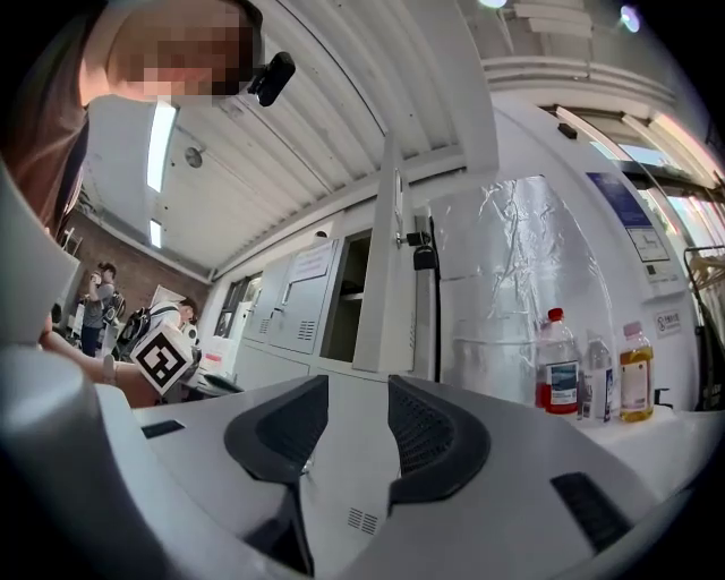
How far from the camera would you say the spot at (224,240) is? Measure in cm. Use a full sentence.
=> The spot at (224,240) lies at roughly 256.5 centimetres from the camera.
Report the depth value at the spot at (322,199). Measure in cm. Use a full sentence.
=> The spot at (322,199) is at a depth of 169.7 centimetres.
How far is the spot at (262,151) from me, looking through this camera? Measure in cm. Use a full sentence.
=> In this image, the depth of the spot at (262,151) is roughly 117.7 centimetres.
need distance the spot at (322,199) to the spot at (352,418)
Measure in cm. Use a full sentence.
=> The direct distance between the spot at (322,199) and the spot at (352,418) works out to 189.9 centimetres.
How far are the spot at (395,196) and the spot at (221,385) from each other? Measure in cm. Reply in plain English.
=> Straight-line distance, the spot at (395,196) to the spot at (221,385): 39.7 centimetres.
Tell me the distance between the spot at (438,312) and the spot at (224,240). Measure in cm. Use a full sentence.
=> The distance from the spot at (438,312) to the spot at (224,240) is 353.5 centimetres.
